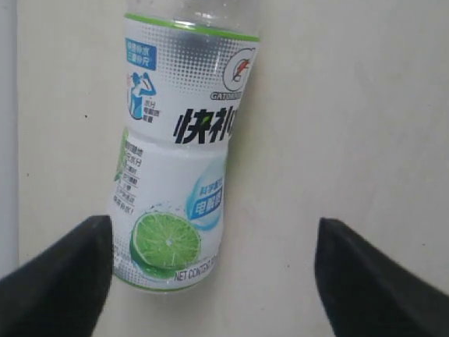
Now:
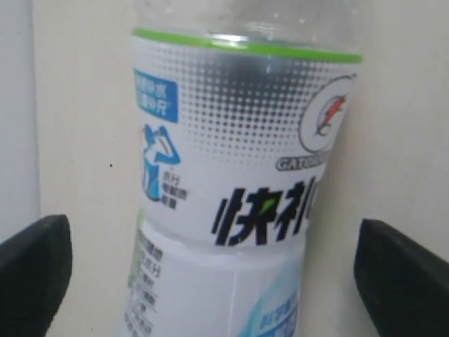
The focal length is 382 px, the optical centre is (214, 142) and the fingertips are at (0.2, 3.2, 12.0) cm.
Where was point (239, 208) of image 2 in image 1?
[189, 121]
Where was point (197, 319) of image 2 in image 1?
[163, 188]
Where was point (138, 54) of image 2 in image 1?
[130, 29]
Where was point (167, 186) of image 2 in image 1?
[147, 109]
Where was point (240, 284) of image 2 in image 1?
[189, 167]
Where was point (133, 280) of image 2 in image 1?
[120, 173]
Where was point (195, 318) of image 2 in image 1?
[162, 188]
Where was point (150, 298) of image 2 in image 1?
[134, 180]
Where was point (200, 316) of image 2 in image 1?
[165, 186]
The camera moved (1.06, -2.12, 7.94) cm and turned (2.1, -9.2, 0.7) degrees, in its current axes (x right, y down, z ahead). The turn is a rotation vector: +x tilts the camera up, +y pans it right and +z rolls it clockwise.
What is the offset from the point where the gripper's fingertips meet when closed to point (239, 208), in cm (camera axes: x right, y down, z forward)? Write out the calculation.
Match in image 1: (189, 121)
Lens distortion: small
Corrected for the turn = (189, 121) rotated by (-2.1, 9.2, -0.7) degrees = (250, 135)
Shift in y = 135 − 208 = -73 px
Pixels from centre = 135 − 142 = -7 px
Depth = (focal length × move down − pixels from centre × move ahead) ÷ shift = (382 × (-2.12) − (-7) × 7.94) ÷ (-73) = (-809.84 − (-55.58)) ÷ (-73) = -754.26 ÷ (-73) = 10.3 cm
Right of the camera = (x − centre x) × depth ÷ focal length = (239 − 214) × 10.3 ÷ 382 = 0.7 cm
Down from the camera = (y − centre y) × depth ÷ focal length = (208 − 142) × 10.3 ÷ 382 = 1.8 cm
Offset = (right, down, depth) − fingertips = (0.7, 1.8, 10.3) − (0.2, 3.2, 12.0) = (0.5, -1.4, -1.7) cm
Between the fingers? no
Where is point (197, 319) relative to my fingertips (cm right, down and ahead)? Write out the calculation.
Match in image 1: (163, 188)
Lens distortion: small
Corrected for the turn = (163, 188) rotated by (-2.1, 9.2, -0.7) degrees = (225, 202)
Shift in y = 202 − 319 = -117 px
Pixels from centre = 202 − 142 = 60 px
Depth = (focal length × move down − pixels from centre × move ahead) ÷ shift = (382 × (-2.12) − 60 × 7.94) ÷ (-117) = (-809.84 − 476.4) ÷ (-117) = -1286.24 ÷ (-117) = 11.0 cm
Right of the camera = (x − centre x) × depth ÷ focal length = (197 − 214) × 11.0 ÷ 382 = -0.5 cm
Down from the camera = (y − centre y) × depth ÷ focal length = (319 − 142) × 11.0 ÷ 382 = 5.1 cm
Offset = (right, down, depth) − fingertips = (-0.5, 5.1, 11.0) − (0.2, 3.2, 12.0) = (-0.7, 1.9, -1.0) cm
Between the fingers? maybe
